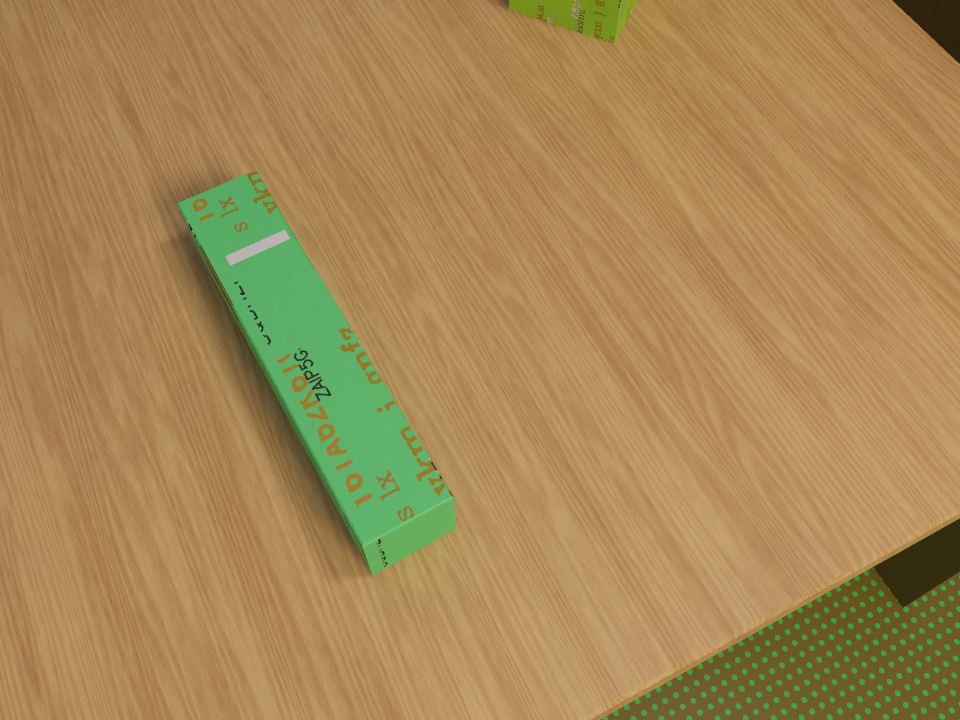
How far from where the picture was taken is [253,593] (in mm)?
390

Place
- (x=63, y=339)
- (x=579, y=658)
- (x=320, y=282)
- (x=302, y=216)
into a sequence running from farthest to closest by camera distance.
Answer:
(x=302, y=216) → (x=63, y=339) → (x=320, y=282) → (x=579, y=658)

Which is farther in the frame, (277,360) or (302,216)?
(302,216)

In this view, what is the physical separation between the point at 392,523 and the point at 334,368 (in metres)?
0.075

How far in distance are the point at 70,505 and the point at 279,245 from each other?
0.148 metres

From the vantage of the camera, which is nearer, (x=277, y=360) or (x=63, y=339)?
(x=277, y=360)

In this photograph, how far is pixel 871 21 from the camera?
558mm

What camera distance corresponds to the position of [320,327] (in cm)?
40.7

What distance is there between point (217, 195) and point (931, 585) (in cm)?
81.2

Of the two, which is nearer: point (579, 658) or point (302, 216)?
point (579, 658)

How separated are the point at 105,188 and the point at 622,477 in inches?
12.33

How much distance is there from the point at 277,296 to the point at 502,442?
12.1 centimetres

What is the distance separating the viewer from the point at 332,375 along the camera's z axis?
0.396 m

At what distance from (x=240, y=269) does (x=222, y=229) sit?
2.5 cm

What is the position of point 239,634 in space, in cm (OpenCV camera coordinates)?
(-9.9, 11.3, 38.2)

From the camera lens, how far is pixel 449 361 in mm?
444

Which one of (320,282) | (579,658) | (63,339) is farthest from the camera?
(63,339)

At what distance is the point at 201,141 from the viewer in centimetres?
51.3

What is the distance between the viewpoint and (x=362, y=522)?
36.4cm

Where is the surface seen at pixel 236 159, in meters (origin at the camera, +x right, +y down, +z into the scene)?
(-0.133, -0.110, 0.506)

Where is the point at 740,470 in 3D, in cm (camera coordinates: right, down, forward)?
(11.7, 5.0, 41.7)

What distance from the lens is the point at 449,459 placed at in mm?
420

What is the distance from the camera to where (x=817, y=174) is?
500 mm
